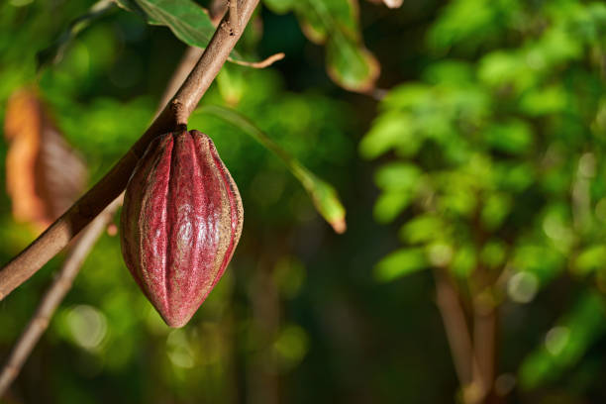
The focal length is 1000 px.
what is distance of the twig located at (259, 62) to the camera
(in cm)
Around 94.9 centimetres
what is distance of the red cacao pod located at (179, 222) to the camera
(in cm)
Around 75.4 centimetres
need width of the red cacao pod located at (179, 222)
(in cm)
Around 9.2 centimetres
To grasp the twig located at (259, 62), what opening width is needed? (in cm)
Around 0.6 centimetres
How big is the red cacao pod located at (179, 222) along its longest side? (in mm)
Around 147 millimetres
